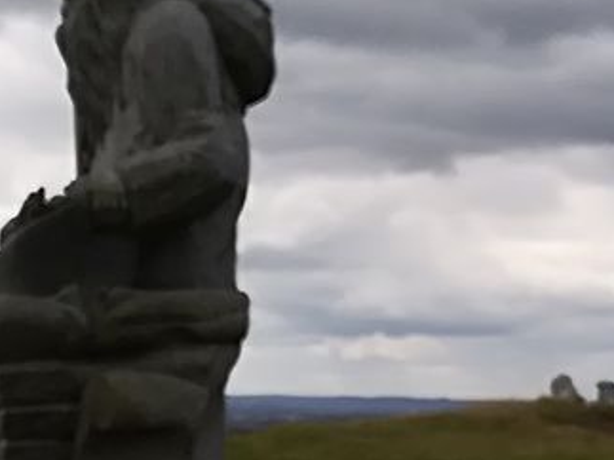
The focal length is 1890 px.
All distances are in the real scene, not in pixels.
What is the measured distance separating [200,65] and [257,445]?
13483 mm

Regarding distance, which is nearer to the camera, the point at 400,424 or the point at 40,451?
the point at 40,451

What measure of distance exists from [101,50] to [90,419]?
1.77 metres

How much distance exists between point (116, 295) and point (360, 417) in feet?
61.5

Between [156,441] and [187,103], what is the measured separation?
1471mm

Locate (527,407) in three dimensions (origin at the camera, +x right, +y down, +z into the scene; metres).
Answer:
(3.00, 2.41, 25.58)

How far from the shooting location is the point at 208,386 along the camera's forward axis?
8.24m

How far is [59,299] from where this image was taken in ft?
26.4

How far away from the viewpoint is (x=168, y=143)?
321 inches

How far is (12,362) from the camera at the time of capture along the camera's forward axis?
8.01 meters

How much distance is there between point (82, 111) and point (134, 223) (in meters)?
1.01

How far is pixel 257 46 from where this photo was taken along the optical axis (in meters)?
8.55

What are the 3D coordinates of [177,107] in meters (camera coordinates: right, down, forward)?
(-0.56, -0.53, 8.20)

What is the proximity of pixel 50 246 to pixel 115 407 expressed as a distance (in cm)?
75

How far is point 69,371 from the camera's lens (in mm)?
8041

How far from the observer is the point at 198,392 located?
26.7ft

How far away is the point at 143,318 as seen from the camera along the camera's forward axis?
8120mm

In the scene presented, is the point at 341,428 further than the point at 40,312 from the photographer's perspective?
Yes

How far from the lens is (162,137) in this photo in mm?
8193

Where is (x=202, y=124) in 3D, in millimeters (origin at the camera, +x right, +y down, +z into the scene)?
(-454, -458, 8199)
